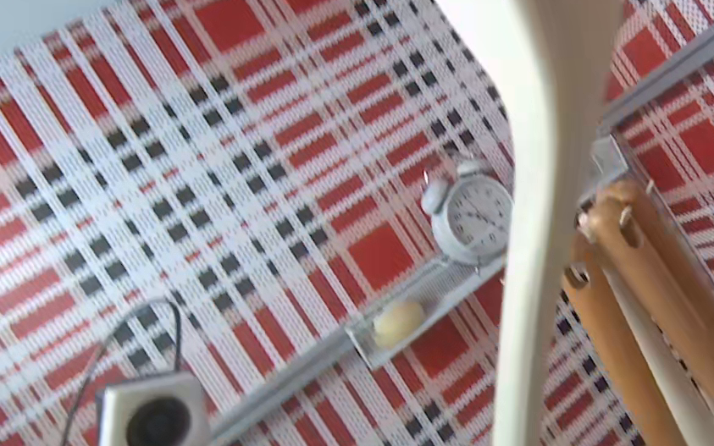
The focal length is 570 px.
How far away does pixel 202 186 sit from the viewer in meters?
0.843

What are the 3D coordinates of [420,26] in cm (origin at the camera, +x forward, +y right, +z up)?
(89.3, 10.6, 28.9)

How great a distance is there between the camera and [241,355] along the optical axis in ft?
2.671

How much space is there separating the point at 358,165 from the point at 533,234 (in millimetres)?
791

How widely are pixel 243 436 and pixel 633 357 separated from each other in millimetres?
636

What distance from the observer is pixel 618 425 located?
818mm

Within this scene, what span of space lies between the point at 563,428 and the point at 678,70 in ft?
1.674

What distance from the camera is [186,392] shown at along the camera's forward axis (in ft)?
0.826

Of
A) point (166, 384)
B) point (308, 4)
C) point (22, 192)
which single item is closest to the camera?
point (166, 384)

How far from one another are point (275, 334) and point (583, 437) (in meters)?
0.470

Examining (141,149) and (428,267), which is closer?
(428,267)

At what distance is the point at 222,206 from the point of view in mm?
840

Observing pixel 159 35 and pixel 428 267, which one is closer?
pixel 428 267

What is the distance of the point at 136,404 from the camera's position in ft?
0.800

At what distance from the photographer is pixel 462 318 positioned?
0.827 m

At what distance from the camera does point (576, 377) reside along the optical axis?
32.49 inches

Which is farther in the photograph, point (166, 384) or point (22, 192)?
point (22, 192)

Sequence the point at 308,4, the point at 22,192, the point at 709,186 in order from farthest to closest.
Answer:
the point at 308,4 → the point at 22,192 → the point at 709,186

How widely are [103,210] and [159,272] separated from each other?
100mm

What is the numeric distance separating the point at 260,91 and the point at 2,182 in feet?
1.041

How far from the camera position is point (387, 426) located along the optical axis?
0.806 meters

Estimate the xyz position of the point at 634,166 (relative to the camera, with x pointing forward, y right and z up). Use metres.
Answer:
(0.851, 0.455, 0.087)

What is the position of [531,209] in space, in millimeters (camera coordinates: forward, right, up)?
(69, 22, 2)
